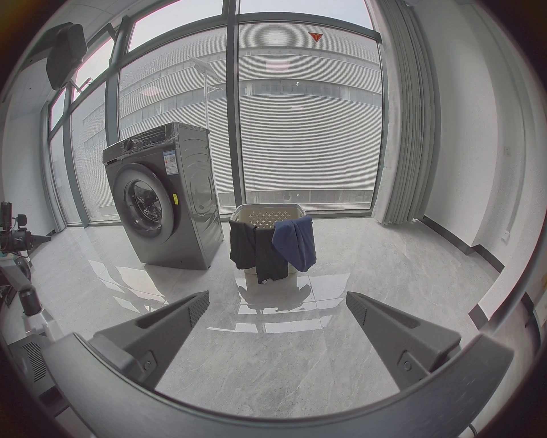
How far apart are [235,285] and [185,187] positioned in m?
0.578

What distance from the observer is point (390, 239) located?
108.4 cm

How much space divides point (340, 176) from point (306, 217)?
99.3 centimetres

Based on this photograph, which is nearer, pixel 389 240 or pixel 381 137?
pixel 389 240

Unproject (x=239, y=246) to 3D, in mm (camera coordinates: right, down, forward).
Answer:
(-161, 130, 688)

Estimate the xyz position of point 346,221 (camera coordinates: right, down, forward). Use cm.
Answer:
(74.8, 2.6, 142.5)

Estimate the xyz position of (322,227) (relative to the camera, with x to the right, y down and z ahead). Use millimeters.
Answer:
(451, 84, 1329)

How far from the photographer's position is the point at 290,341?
0.493m

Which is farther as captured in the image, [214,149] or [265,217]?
[214,149]

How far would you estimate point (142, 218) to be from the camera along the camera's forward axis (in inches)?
29.27

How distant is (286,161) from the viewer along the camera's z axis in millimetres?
1339

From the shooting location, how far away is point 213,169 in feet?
4.328

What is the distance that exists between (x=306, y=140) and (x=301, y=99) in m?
0.387

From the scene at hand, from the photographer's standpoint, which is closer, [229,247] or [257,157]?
[229,247]

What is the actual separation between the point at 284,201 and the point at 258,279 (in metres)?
0.937

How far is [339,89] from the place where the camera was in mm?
1036

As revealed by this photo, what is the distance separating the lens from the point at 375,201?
4.810 ft

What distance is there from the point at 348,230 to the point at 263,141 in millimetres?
1124

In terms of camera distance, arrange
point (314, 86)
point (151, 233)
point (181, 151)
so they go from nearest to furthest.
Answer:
point (181, 151) < point (151, 233) < point (314, 86)

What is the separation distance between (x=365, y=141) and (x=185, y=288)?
1.939m

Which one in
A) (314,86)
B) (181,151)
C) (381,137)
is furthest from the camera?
(381,137)

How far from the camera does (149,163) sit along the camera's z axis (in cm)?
55.9

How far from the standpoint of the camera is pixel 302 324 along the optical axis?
1.840 feet
